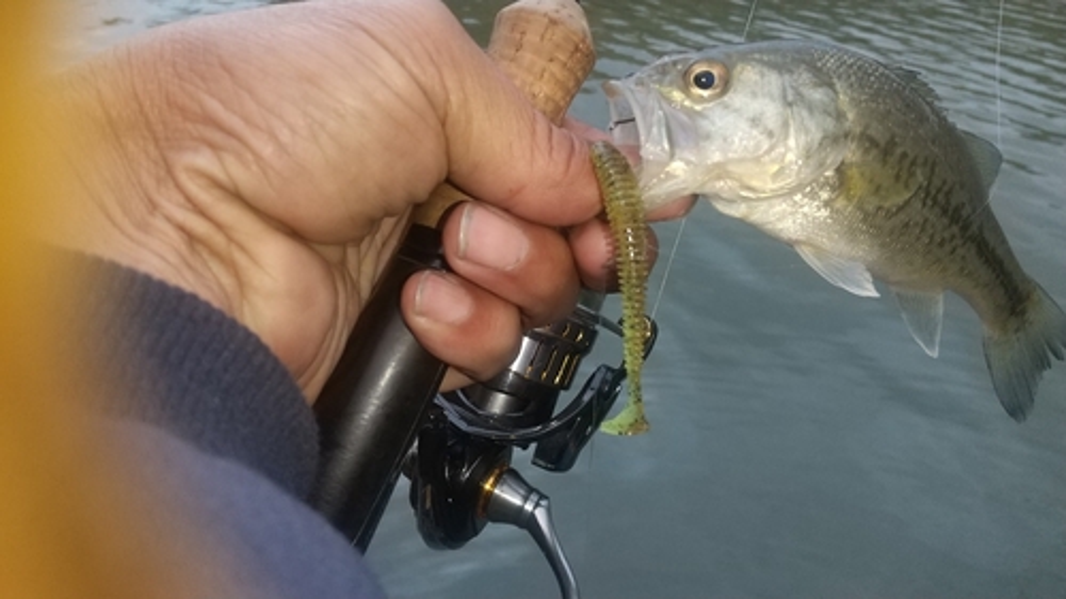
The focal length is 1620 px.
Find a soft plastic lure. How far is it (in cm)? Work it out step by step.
Position in the image: (627, 273)
Endpoints: (612, 146), (638, 433)
Size in pixels = √((638 − 612)² + (433 − 146)²) = 288 px
Real size ≈ 7.0 cm
Depth = focal length × real size / size in pixels = 1620 × 7.0 / 288 = 39.4 cm
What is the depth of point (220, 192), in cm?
39.9
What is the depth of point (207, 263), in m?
0.406
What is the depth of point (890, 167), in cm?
44.1
